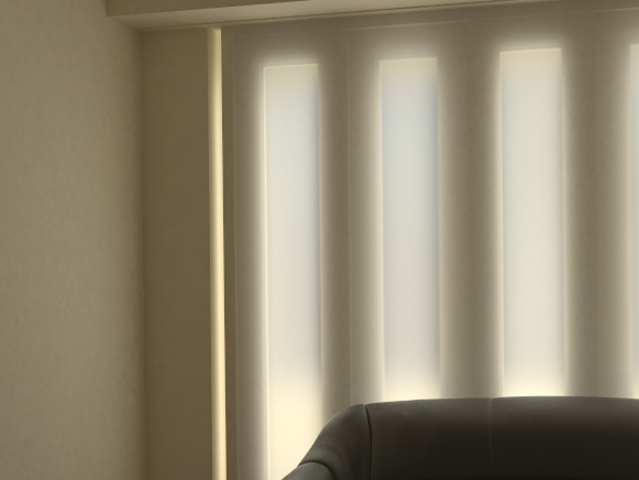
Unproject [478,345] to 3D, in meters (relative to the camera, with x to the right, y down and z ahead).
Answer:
(0.70, 0.46, 4.22)

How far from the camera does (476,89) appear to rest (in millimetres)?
4247

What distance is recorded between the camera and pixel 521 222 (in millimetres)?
4170

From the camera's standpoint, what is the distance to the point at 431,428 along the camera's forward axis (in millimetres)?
3899

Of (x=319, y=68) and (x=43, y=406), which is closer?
(x=43, y=406)

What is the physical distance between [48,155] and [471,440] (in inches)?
81.1

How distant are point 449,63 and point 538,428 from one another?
163 centimetres

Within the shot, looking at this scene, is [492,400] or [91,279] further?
[91,279]

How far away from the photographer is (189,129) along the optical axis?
4713mm

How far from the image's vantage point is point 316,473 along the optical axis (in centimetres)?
383

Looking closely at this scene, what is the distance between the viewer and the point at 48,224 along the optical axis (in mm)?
4066

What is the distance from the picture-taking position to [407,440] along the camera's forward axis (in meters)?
3.92

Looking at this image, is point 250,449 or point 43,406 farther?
point 250,449

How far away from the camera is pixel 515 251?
13.7 ft

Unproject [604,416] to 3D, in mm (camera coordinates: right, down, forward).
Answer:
(1110, 688, 3715)

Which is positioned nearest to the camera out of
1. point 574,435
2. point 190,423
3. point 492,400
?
point 574,435

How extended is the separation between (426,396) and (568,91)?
1.46 metres

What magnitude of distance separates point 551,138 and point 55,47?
6.92ft

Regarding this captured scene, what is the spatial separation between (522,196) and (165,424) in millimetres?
2020

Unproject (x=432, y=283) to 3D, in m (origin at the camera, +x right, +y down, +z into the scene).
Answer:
(0.50, 0.19, 4.29)

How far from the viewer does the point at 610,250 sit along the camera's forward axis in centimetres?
405

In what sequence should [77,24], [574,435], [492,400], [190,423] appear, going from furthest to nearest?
1. [190,423]
2. [77,24]
3. [492,400]
4. [574,435]

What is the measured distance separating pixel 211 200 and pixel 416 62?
46.3 inches
